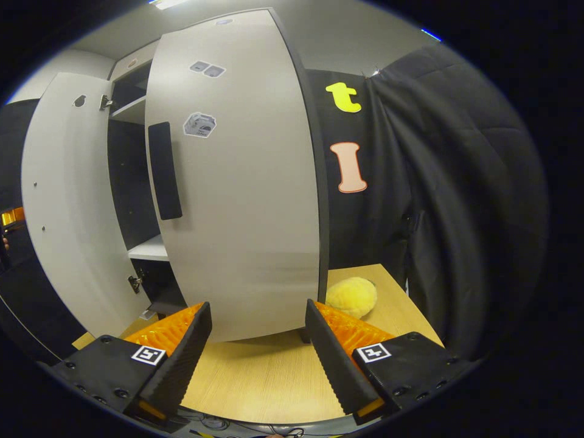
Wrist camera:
Query: need distance the shoe cabinet @ (135,158) to the yellow plush toy @ (350,297)
Answer in cm. Just the number.
Result: 81.7
Query: What is the distance between the surface at (317,240) and the surface at (399,288), measured point to point? Answer in cm. Just the number.
Result: 57.4
Query: Compare the yellow plush toy @ (350,297) with the surface at (317,240): which one is closer to the camera?
Result: surface at (317,240)
Query: Seen from the camera, which is farther off, the surface at (208,205) or the shoe cabinet @ (135,158)?
Result: shoe cabinet @ (135,158)
Query: Compared to the surface at (272,89), how much farther from the lens is the surface at (364,281)? Answer in cm. Just the number.
Result: 35.2
Query: Please report the distance between the lens and the surface at (399,288). Answer in cm. Just the number.
Result: 64.9
Query: what depth is the surface at (235,319) at
Answer in cm. Just the number.
Result: 32.4
